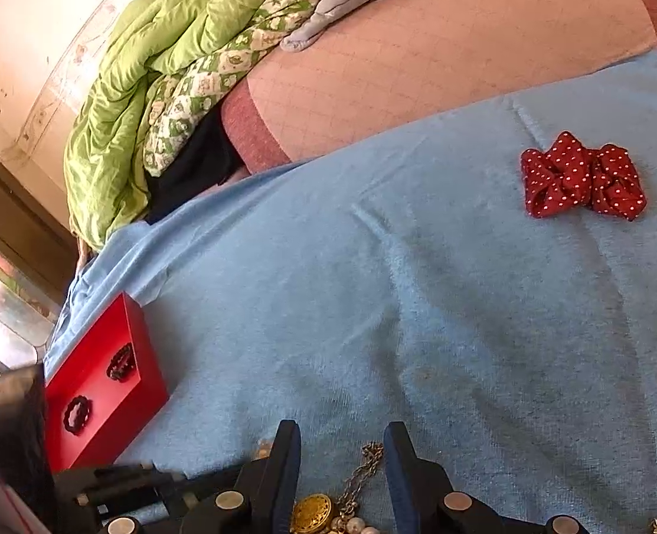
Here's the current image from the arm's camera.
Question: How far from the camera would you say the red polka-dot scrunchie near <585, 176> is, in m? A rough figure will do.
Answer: Roughly 0.18 metres.

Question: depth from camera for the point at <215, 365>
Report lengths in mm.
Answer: Its depth is about 287 millimetres.

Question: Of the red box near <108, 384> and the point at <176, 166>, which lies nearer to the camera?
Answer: That's the red box near <108, 384>.

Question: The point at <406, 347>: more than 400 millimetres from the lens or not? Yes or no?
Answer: no

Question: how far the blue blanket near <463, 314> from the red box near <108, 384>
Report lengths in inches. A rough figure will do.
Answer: approx 16 inches

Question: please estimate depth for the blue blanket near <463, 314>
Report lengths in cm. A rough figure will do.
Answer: Looks like 20 centimetres.

